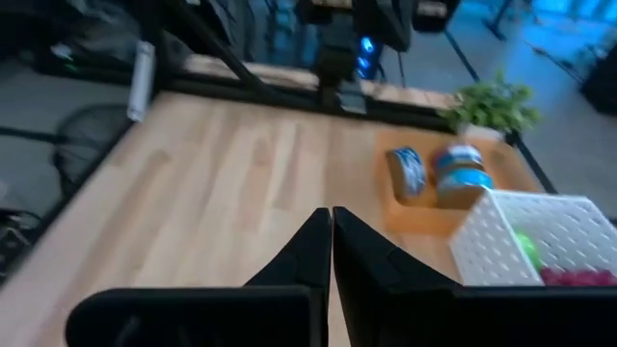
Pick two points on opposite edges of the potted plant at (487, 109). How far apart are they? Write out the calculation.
Actual size ≈ 11.8 cm
Edges: (476, 83), (501, 138)
Size in the image = √((501 - 476)² + (138 - 83)²) = 60 px
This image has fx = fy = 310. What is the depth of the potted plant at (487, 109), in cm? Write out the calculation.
Distance = focal length · actual size / size in the image = 310 · 11.8 / 60 = 61.0 cm
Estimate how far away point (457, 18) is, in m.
4.221
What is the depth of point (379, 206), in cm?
51.8
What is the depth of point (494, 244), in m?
0.374
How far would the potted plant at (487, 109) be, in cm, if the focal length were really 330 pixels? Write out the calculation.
Distance = focal length · actual size / size in the image = 330 · 11.8 / 60 = 64.9 cm
